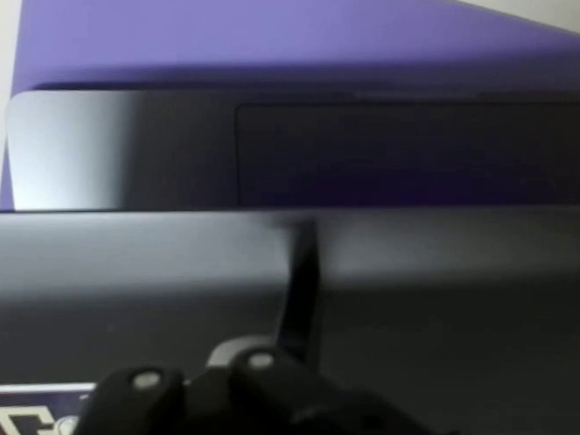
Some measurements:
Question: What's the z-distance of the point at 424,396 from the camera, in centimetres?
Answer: 17.3 cm

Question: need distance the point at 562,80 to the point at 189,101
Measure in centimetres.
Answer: 14.4 cm

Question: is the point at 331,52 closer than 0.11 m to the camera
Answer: nope

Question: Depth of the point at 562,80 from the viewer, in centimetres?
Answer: 24.2 cm

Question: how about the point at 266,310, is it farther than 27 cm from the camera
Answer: nope

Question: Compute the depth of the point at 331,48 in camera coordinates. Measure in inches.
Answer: 9.7 in

